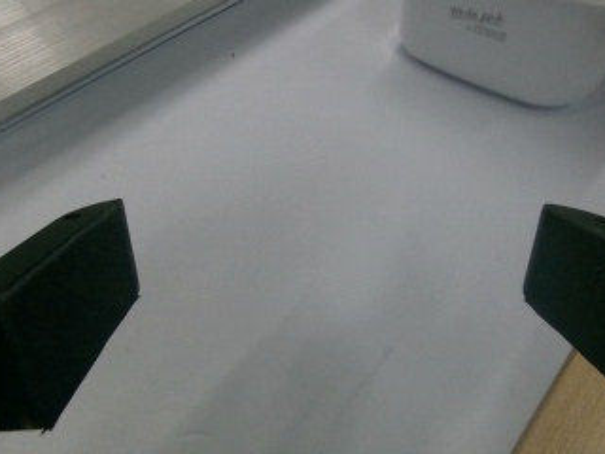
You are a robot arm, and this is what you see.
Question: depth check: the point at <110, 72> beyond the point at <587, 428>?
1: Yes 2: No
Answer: 1

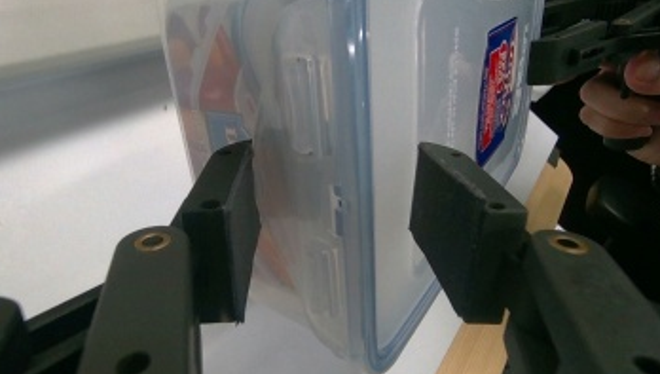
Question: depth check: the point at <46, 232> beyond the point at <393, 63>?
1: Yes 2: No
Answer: 1

